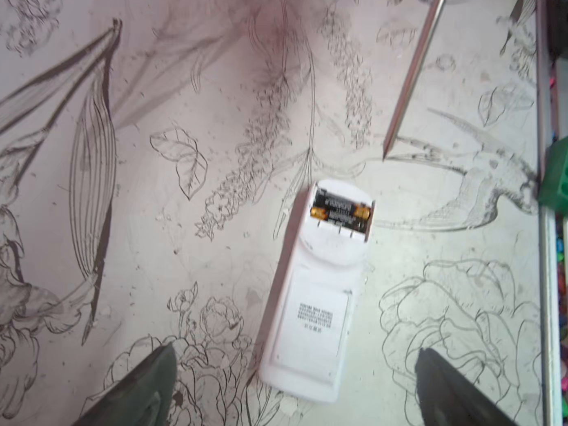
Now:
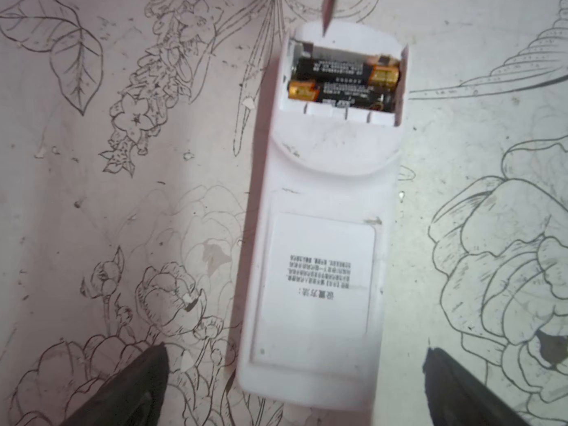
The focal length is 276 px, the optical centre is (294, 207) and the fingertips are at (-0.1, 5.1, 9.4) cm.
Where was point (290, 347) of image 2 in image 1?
[294, 356]
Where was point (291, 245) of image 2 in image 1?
[301, 297]
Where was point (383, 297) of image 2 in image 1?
[349, 337]
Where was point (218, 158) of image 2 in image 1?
[264, 239]
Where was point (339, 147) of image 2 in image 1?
[334, 248]
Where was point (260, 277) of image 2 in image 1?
[282, 313]
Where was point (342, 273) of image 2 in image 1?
[327, 318]
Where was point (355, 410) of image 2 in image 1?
[326, 402]
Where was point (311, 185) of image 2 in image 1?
[316, 265]
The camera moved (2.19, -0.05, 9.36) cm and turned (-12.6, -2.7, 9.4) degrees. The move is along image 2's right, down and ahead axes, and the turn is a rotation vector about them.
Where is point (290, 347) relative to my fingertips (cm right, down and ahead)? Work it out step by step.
In image 1: (294, 356)
Lens distortion: small, but non-square pixels can throw off triangulation
Depth: about 10.8 cm
Right of the camera: about -0.1 cm
Down from the camera: about 5.1 cm
Offset = (right, down, depth) - fingertips = (-0.1, 5.1, 10.8) - (-0.1, 5.1, 9.4) = (0.0, 0.0, 1.4) cm
Would closing now pinch that exact spot? maybe
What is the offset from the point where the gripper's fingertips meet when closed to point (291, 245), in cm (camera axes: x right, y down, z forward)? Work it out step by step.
In image 1: (301, 297)
Lens distortion: small
With the camera's turn undone = (301, 297) rotated by (12.6, 2.7, -9.4) degrees = (323, 231)
Parallax in x = 323 - 291 = 32 px
Pixels from centre = 323 - 294 = 29 px
Depth = (focal length * move right - pixels from centre * move ahead) / parallax = (276 * 2.19 - 29 * 9.36) / 32 = (604.44 - 271.44) / 32 = 333 / 32 = 10.4 cm
Right of the camera = (x - centre x) * depth / focal length = (291 - 294) * 10.4 / 276 = -0.1 cm
Down from the camera = (y - centre y) * depth / focal length = (245 - 207) * 10.4 / 276 = 1.4 cm
Offset = (right, down, depth) - fingertips = (-0.1, 1.4, 10.4) - (-0.1, 5.1, 9.4) = (0.0, -3.7, 1.0) cm
Would closing now pinch that exact spot? no
